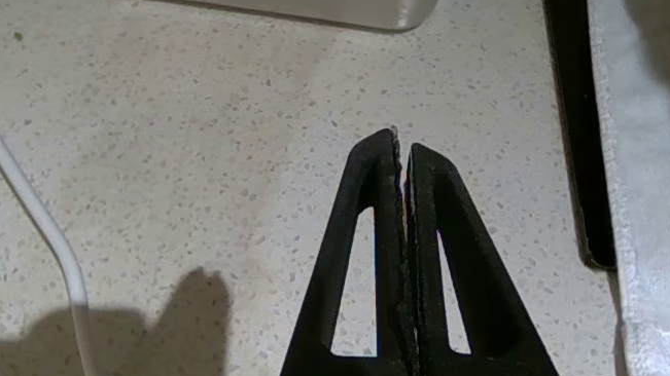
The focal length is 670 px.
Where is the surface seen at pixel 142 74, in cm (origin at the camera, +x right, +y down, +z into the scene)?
(-11.1, -6.6, 38.4)

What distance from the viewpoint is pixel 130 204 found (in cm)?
33.7

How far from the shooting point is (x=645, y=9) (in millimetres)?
420

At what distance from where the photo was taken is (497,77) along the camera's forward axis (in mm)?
394

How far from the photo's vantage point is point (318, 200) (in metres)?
0.343

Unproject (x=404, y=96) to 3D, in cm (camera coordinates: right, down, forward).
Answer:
(4.0, -5.3, 38.3)

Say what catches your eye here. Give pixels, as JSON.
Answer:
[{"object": "white cable", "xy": [8, 166]}]

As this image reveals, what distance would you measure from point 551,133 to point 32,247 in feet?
0.914

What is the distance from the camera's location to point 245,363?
0.296 metres

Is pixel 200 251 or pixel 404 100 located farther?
pixel 404 100

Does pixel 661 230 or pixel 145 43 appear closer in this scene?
pixel 661 230

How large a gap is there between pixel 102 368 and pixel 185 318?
4.1cm

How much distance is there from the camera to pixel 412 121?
1.225ft

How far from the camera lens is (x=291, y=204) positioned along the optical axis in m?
0.341

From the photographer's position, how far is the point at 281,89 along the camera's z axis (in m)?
0.383

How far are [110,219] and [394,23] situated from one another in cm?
19.8

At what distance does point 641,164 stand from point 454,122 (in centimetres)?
10.2

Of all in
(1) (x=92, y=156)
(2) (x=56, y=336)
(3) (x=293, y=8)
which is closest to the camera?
(2) (x=56, y=336)
